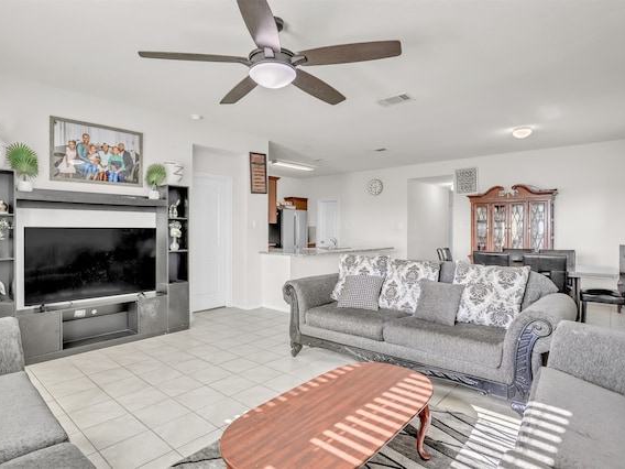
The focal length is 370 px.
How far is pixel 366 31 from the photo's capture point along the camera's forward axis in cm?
272

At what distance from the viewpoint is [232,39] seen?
2.81 meters

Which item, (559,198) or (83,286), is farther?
(559,198)

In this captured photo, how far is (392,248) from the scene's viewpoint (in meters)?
7.99

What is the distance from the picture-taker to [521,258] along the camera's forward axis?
4.53 m

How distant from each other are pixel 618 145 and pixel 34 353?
8.10 m

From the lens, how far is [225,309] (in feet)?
18.2

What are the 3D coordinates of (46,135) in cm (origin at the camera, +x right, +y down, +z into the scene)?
(-265, -98, 363)

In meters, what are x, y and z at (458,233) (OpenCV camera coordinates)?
(2.90, -0.01, 7.51)

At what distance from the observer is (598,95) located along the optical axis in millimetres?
3942

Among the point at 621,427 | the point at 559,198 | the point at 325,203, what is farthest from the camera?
the point at 325,203

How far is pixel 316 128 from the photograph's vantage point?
5219 millimetres

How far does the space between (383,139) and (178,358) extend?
14.0ft

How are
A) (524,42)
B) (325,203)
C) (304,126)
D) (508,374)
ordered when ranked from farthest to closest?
(325,203) > (304,126) > (524,42) > (508,374)

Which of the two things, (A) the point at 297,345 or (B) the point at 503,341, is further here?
(A) the point at 297,345

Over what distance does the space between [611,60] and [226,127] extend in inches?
163

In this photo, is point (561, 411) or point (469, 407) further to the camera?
point (469, 407)

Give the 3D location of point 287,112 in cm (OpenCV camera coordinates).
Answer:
(-30, -148, 452)

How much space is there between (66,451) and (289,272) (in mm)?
4112

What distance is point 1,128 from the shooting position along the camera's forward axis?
3.36 m

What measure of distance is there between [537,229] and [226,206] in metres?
5.13

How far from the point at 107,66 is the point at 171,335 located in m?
2.84

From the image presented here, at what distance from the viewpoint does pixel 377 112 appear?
180 inches
